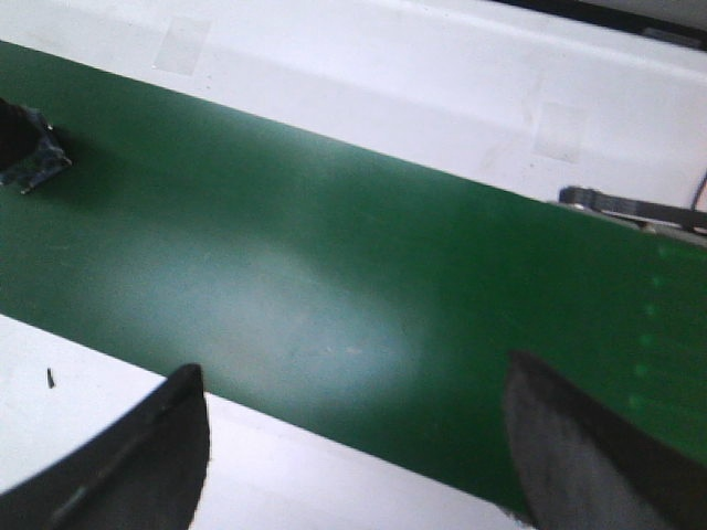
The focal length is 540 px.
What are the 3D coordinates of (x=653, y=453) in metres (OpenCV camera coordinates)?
(0.042, 0.028, 0.076)

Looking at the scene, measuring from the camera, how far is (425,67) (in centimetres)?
38.7

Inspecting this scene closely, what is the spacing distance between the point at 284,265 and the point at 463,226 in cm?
9.5

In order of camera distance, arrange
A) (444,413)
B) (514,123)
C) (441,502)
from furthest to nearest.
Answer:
(514,123)
(441,502)
(444,413)

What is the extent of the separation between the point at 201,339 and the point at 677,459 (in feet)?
0.77

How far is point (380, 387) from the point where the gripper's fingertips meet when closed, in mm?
151

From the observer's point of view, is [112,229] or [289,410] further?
[112,229]

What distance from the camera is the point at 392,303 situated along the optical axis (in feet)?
0.90

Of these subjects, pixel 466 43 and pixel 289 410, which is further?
pixel 466 43

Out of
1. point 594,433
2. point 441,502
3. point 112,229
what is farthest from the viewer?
point 441,502

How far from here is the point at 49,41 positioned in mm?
412

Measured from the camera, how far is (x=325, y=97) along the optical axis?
0.38 metres

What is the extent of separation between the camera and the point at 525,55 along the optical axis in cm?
38.6

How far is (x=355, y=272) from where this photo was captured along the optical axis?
0.915 feet

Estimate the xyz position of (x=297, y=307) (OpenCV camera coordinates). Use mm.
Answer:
(-27, 28, 276)

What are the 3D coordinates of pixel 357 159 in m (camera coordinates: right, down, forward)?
(0.004, -0.050, 0.294)

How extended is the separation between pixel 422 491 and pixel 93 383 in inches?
8.34

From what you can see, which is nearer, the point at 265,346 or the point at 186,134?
the point at 265,346

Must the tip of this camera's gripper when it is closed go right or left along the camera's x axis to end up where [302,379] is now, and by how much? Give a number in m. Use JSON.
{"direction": "left", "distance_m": 0.026}

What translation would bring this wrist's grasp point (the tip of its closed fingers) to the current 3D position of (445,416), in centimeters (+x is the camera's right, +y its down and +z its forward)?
(4.2, 4.6, 14.2)

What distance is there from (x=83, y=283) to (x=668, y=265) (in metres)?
0.30

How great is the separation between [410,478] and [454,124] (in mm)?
229

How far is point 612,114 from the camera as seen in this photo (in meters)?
0.37

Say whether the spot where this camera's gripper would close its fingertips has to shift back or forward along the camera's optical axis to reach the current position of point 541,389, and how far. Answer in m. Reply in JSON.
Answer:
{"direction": "back", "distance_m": 0.021}

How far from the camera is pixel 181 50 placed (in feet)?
1.32

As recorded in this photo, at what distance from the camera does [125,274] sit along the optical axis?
285mm

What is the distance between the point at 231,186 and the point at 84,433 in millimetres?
181
